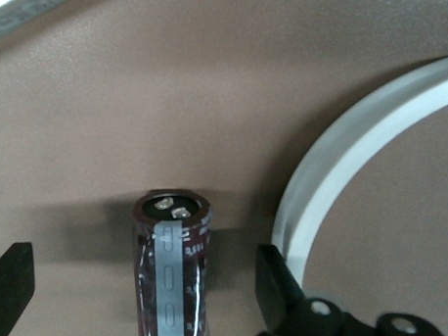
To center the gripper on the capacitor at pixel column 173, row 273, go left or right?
Should be right.

